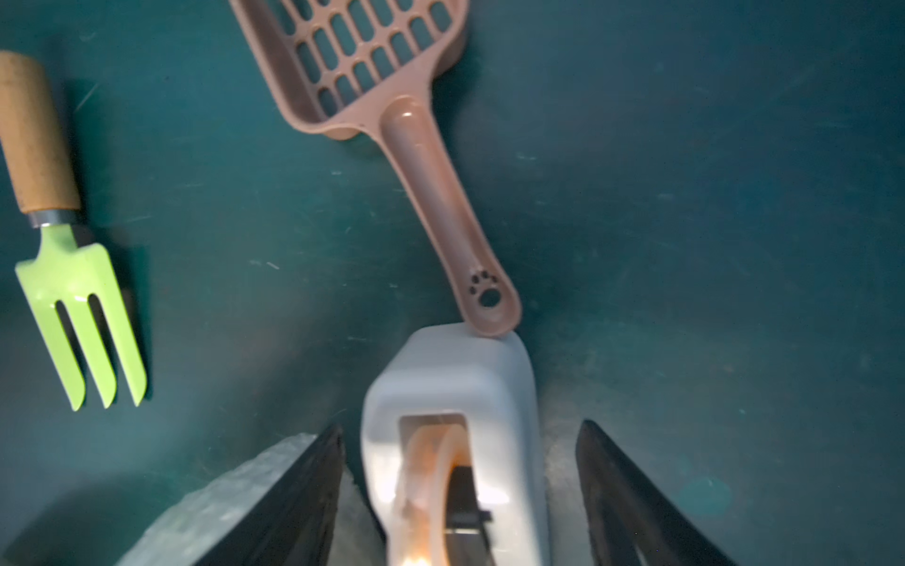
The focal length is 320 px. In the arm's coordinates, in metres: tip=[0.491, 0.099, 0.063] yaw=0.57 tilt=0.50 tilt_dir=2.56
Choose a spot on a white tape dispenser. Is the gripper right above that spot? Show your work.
White tape dispenser: pixel (454, 382)
Spot straight below the gripper: (453, 452)
Gap right in the image ≈ -0.001 m
Gap up in the image ≈ 0.019 m
Image right, in the arm's axes = (cos(yaw), sin(yaw)) = (cos(0.57), sin(0.57)) = (0.842, 0.540)
Image up, in the arm's axes = (-sin(yaw), cos(yaw)) = (-0.540, 0.842)
Move = gap right × image right + gap up × image up = -0.001 × (0.842, 0.540) + 0.019 × (-0.540, 0.842) = (-0.011, 0.015) m
New position = tip + move = (0.491, 0.099) + (-0.011, 0.015) = (0.480, 0.114) m
Length of the move = √((-0.011)² + 0.015²) = 0.019 m
Lined up (within 0.02 m)? 0.019 < 0.02, so yes
